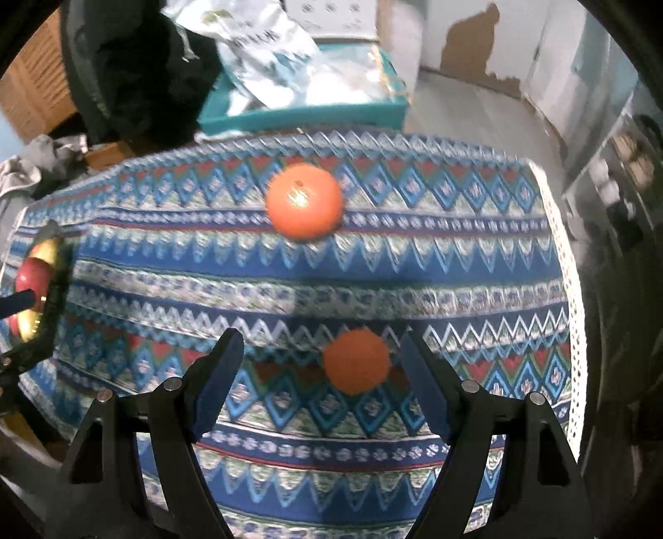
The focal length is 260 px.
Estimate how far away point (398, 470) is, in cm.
14.5
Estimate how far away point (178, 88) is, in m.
0.423
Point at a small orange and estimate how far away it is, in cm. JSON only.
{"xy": [305, 197], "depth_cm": 19.4}
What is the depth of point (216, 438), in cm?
16.3
